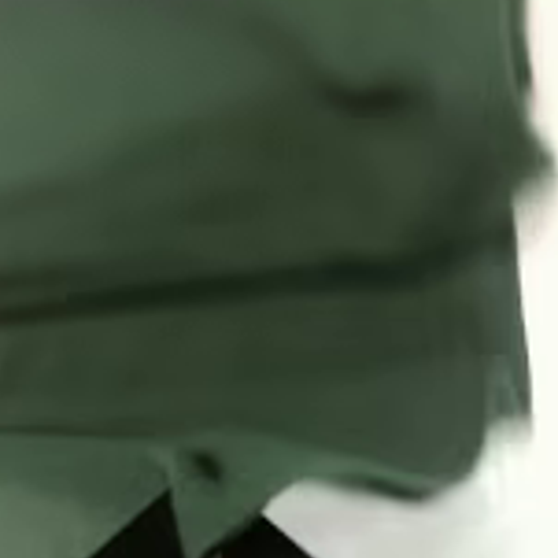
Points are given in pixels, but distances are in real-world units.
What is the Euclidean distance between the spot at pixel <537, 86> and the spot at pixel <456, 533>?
124 millimetres
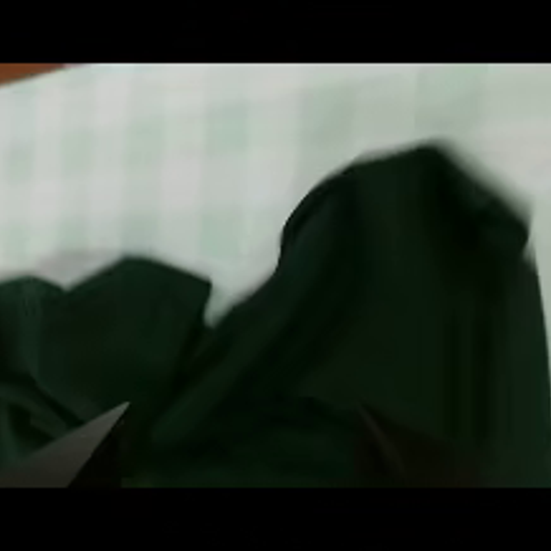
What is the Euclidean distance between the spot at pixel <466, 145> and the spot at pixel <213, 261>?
185 millimetres
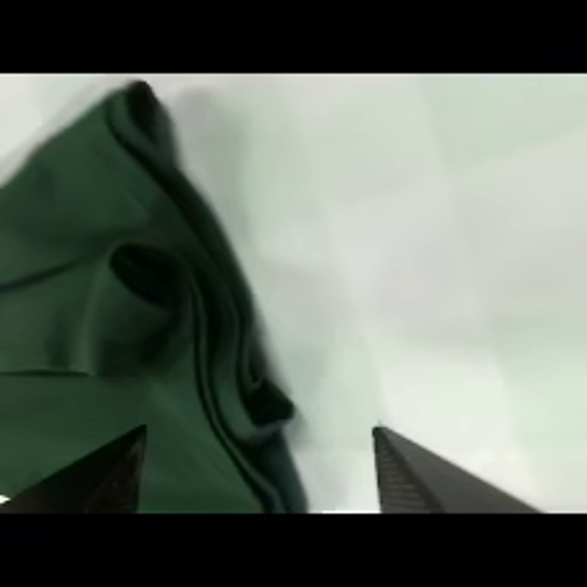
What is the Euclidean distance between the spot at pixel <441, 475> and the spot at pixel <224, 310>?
105 millimetres
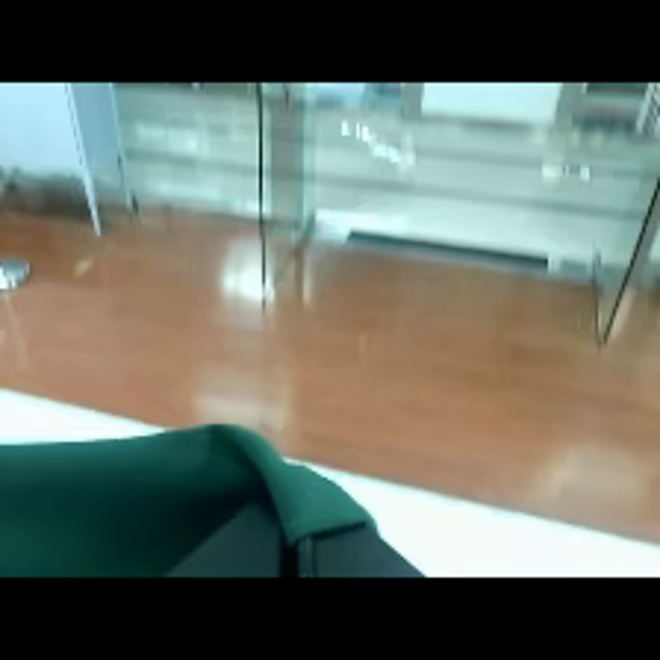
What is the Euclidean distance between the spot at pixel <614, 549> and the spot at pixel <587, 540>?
33 millimetres
